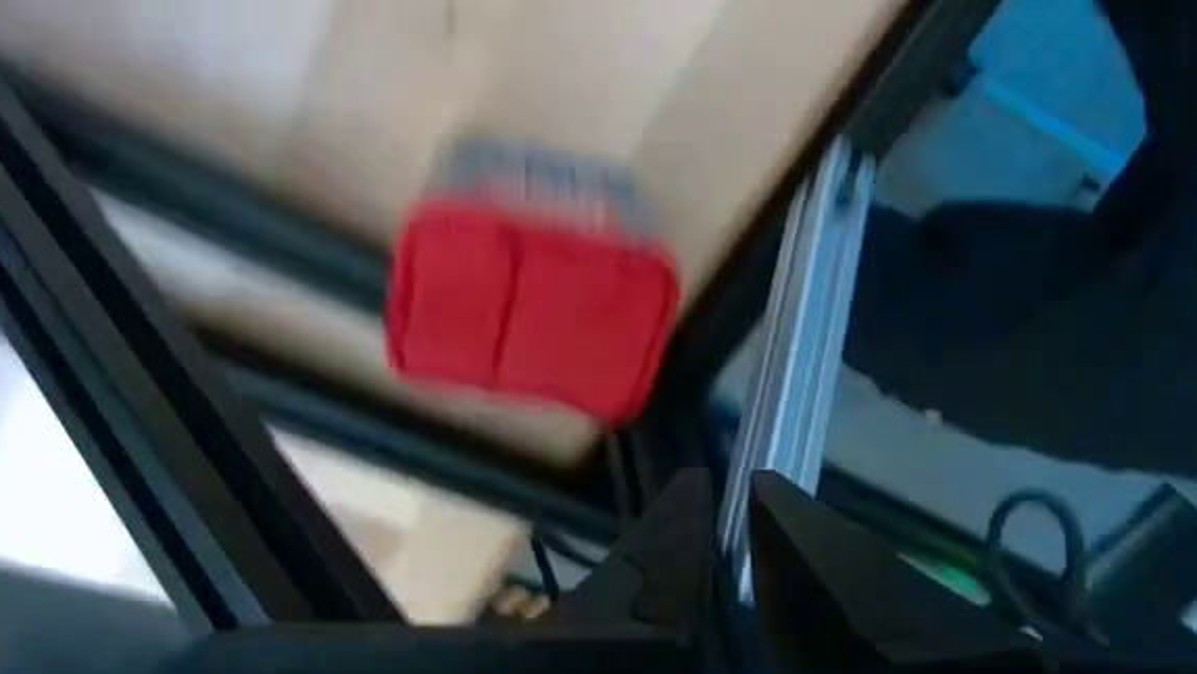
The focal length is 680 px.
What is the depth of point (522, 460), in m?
0.27
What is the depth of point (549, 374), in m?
0.17
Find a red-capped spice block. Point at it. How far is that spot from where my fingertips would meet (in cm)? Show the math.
Where the fingertips would meet: pixel (711, 501), depth: about 11.0 cm
Red-capped spice block: pixel (532, 295), depth: about 15.4 cm
Forward = object depth - fingertip depth = 15.4 - 11.0 = 4.4 cm
Right of the fingertips: about -3.6 cm
Down from the fingertips: about -3.9 cm
Distance = sqrt(forward^2 + right^2 + down^2) = sqrt(4.4^2 + (-3.6)^2 + (-3.9)^2) = 6.9 cm
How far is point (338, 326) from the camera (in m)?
0.23
